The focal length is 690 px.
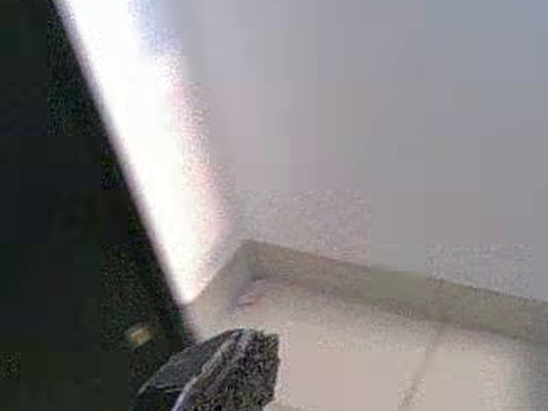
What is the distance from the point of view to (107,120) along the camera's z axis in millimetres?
952

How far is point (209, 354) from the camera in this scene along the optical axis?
0.095 meters

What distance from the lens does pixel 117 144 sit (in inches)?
38.15

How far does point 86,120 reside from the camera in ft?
3.073

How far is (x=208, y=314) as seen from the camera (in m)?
1.240

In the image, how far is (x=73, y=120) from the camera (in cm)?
92.2

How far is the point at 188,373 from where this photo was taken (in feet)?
0.290

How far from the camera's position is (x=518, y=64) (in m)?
0.876
